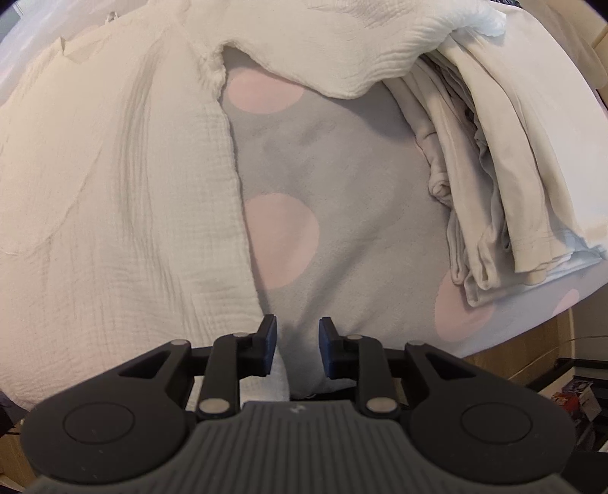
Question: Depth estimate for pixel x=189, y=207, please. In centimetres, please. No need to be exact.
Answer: 22

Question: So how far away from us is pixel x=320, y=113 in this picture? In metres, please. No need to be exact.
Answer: 0.24

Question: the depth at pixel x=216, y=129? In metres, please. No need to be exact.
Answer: 0.23

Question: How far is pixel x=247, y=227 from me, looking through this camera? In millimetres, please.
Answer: 218

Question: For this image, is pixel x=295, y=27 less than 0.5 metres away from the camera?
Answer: yes

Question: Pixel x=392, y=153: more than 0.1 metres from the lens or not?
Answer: yes

